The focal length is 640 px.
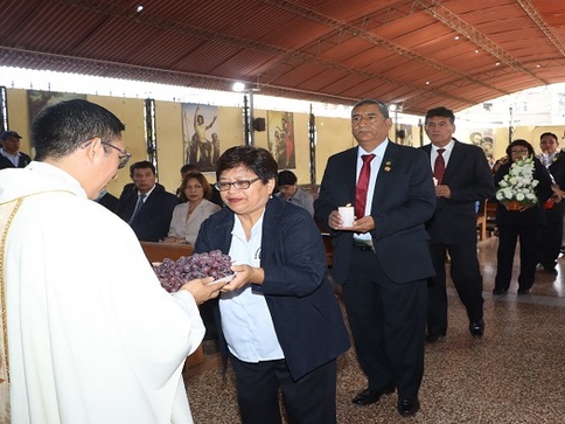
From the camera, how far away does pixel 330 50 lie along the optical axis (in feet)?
55.1

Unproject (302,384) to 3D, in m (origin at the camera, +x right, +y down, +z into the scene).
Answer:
(0.08, 0.70, 2.59)

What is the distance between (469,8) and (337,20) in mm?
3541

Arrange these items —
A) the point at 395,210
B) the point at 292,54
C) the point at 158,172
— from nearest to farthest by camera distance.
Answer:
1. the point at 395,210
2. the point at 158,172
3. the point at 292,54

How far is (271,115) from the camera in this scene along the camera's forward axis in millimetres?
15118

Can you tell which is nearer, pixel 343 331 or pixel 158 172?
pixel 343 331

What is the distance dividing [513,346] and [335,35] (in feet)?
40.6

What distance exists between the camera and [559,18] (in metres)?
16.6

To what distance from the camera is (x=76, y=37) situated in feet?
37.1

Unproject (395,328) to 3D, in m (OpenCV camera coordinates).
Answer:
(0.63, 0.65, 3.56)

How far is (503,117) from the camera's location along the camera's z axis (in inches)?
1684

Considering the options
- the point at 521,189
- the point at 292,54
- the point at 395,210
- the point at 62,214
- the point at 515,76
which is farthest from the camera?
the point at 515,76

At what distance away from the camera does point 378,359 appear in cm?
379

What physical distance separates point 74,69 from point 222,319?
34.3ft

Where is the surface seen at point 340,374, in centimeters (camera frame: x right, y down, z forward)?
(40, 112, 443)

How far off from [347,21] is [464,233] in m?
11.2

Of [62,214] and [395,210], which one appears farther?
[395,210]

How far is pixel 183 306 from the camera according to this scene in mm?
1916

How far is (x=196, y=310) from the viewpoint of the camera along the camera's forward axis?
197cm

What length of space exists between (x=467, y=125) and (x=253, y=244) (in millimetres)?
24101

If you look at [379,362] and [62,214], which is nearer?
[62,214]

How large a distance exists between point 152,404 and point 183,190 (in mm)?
4674

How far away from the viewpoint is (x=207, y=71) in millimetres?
14745
